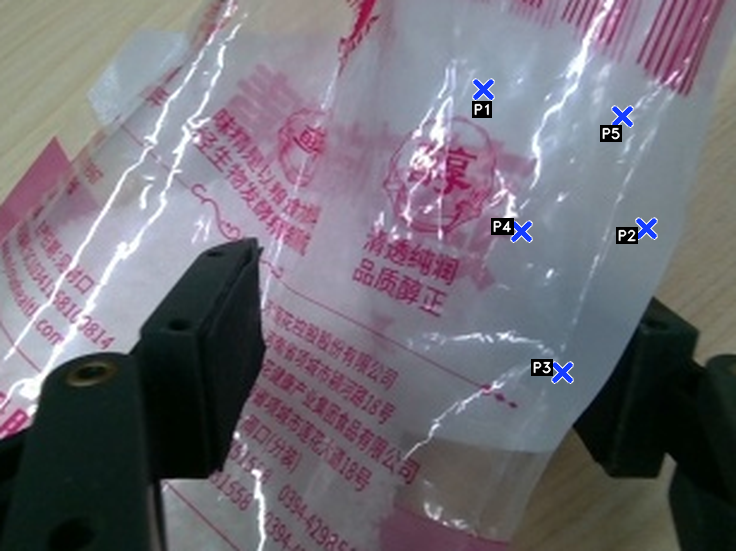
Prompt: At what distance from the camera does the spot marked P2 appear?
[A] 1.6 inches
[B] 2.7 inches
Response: [B] 2.7 inches

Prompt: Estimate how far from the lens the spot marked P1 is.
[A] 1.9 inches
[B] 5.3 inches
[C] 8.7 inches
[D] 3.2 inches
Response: [D] 3.2 inches

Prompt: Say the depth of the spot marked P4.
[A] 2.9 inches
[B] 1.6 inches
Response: [A] 2.9 inches

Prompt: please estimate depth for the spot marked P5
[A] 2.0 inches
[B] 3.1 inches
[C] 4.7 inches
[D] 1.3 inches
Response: [B] 3.1 inches

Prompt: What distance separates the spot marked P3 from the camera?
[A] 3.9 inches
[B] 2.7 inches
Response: [B] 2.7 inches

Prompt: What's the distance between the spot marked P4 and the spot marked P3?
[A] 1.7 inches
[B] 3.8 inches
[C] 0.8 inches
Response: [C] 0.8 inches

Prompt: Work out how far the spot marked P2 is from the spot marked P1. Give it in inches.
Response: 1.3 inches

